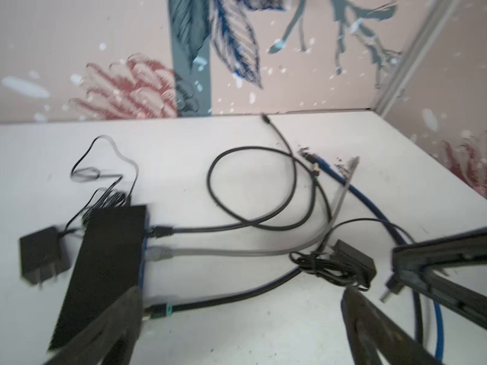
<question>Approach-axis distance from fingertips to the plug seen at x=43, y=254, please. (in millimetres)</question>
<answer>107 mm</answer>
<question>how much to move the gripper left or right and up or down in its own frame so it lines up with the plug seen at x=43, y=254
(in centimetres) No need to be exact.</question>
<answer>21 cm to the left and 8 cm down</answer>
